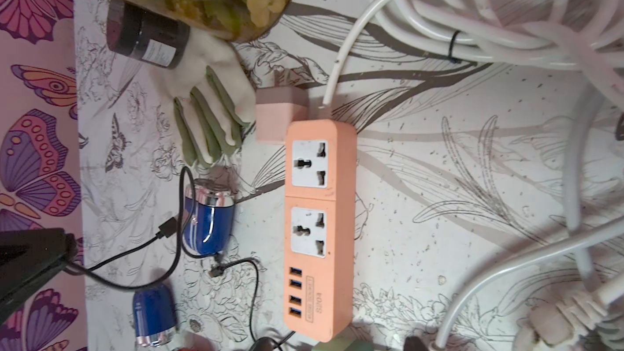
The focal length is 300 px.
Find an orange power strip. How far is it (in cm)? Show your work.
Location: (320, 140)
Opposite edges: (319, 340), (321, 120)
Size in pixels = sqrt((321 - 319)^2 + (340 - 120)^2) = 220 px
Physical size ≈ 15.8 cm
Depth = focal length * physical size / size in pixels = 300 * 15.8 / 220 = 21.5 cm
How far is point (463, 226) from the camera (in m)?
0.20
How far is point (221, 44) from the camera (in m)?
0.31
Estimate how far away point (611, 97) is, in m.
0.12
